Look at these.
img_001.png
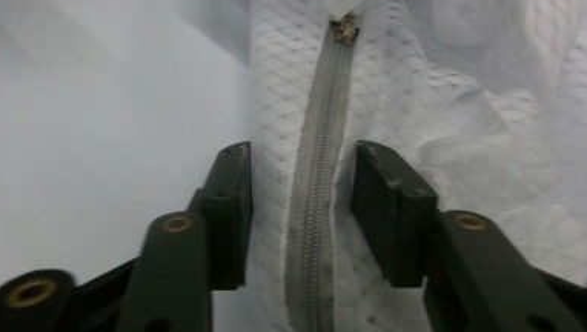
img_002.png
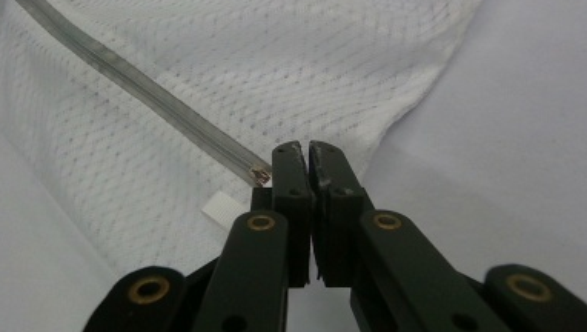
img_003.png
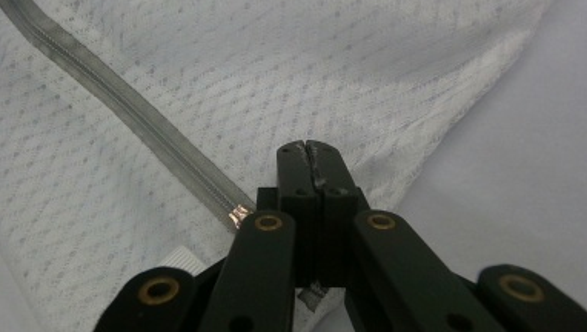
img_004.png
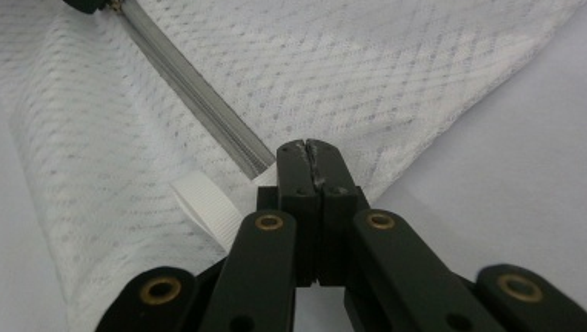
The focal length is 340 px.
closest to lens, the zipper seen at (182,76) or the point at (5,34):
The zipper seen at (182,76).
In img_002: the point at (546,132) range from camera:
132 mm.
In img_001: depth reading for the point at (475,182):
98 mm.
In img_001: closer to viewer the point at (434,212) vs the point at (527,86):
The point at (434,212).
